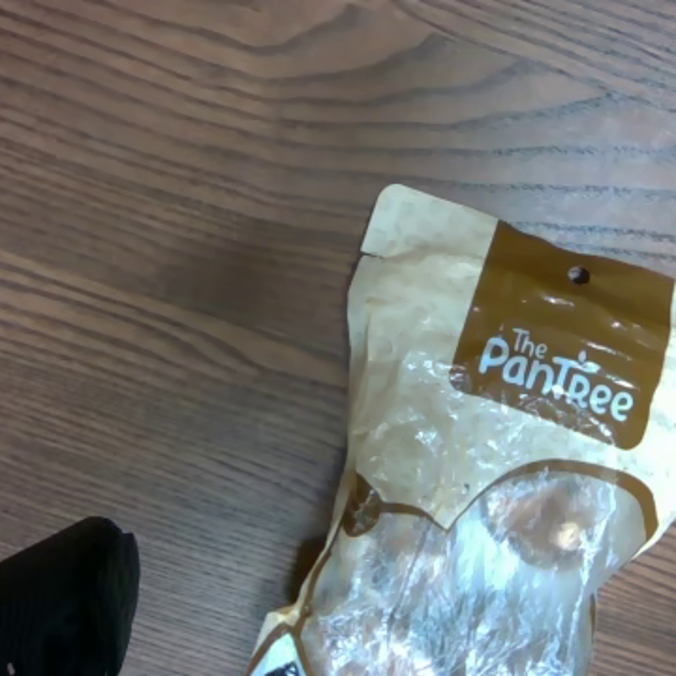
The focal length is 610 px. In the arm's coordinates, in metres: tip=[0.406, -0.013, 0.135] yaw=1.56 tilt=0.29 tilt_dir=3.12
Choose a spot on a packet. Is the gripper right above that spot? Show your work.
Packet: pixel (560, 374)
Where the gripper would land: (416, 382)
Offset right in the picture ≈ 0.049 m
Offset up in the picture ≈ 0.004 m
Picture right, in the arm's axes = (cos(yaw), sin(yaw)) = (cos(1.56), sin(1.56)) = (0.011, 1.000)
Picture up, in the arm's axes = (-sin(yaw), cos(yaw)) = (-1.000, 0.011)
Move = offset right × picture right + offset up × picture up = 0.049 × (0.011, 1.000) + 0.004 × (-1.000, 0.011) = (-0.003, 0.049) m
Target = tip + move = (0.406, -0.013) + (-0.003, 0.049) = (0.403, 0.036) m
Length of the move = √((-0.003)² + 0.049²) = 0.049 m
Lined up (within 0.02 m)? 0.049 ≥ 0.02, so no
